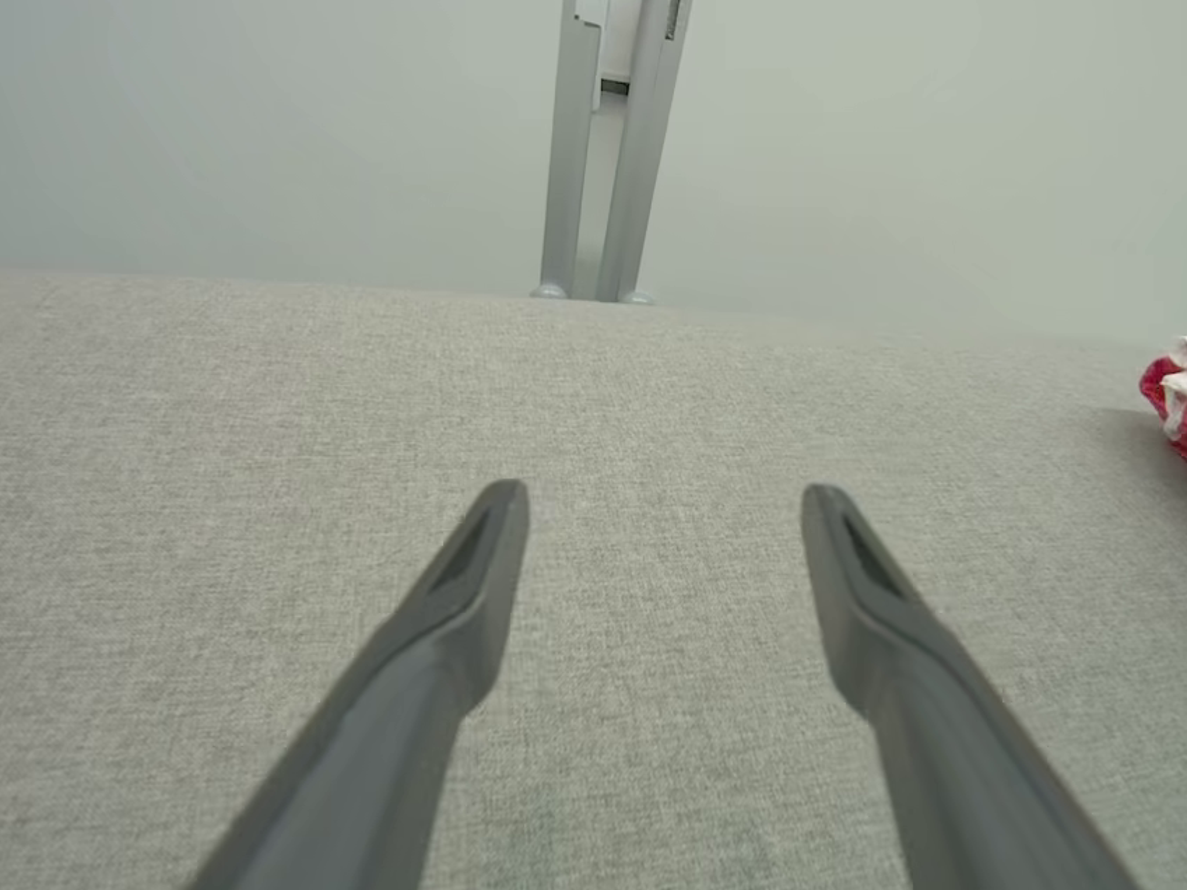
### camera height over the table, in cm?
Approx. 15.9cm.

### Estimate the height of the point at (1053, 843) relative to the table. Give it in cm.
Approx. 10.7cm.

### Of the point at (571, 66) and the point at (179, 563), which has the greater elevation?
The point at (571, 66).

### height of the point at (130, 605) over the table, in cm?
Approx. 0.0cm.

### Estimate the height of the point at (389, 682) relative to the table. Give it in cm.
Approx. 9.5cm.

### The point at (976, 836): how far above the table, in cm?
Approx. 10.4cm.

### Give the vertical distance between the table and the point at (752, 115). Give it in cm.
Approx. 3.9cm.

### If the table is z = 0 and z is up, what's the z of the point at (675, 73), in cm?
Approx. 6.1cm.

